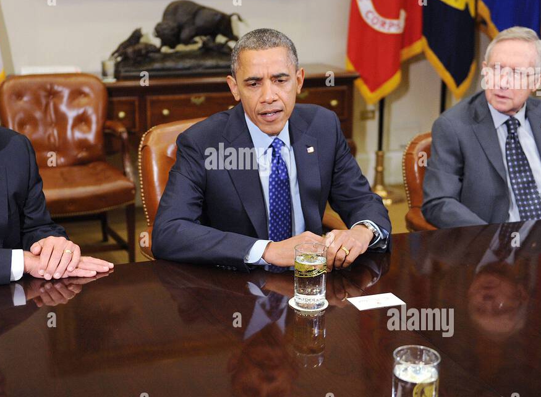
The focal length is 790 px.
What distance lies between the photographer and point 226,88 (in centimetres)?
485

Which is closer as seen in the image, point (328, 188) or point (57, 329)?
point (57, 329)

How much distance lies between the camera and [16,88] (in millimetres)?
4313

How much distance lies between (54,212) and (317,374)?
2.73 metres

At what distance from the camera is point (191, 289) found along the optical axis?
1.88 meters

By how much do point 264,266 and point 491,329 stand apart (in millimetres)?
621

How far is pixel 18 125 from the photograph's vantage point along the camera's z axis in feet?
14.1

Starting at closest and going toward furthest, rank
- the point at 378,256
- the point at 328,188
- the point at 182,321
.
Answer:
the point at 182,321 < the point at 378,256 < the point at 328,188

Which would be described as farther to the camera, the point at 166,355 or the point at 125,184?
the point at 125,184

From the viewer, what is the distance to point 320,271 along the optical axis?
71.2 inches

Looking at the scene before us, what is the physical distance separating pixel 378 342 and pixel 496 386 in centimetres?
25

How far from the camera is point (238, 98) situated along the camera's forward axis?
253 cm

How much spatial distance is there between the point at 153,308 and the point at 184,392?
401 millimetres

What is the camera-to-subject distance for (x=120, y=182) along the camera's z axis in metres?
4.13

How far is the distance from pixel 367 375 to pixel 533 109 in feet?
6.05

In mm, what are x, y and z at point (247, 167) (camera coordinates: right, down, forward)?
(-72, -98, 2461)

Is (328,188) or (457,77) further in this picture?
(457,77)

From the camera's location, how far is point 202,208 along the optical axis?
249 cm

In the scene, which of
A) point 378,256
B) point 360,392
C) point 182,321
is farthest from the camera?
point 378,256

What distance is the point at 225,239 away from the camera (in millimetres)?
2055

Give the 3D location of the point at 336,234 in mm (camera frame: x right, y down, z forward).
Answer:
(174, 95, 2084)

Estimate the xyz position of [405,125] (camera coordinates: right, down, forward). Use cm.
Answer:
(101, -55, 598)

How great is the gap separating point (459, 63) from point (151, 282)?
4166 millimetres
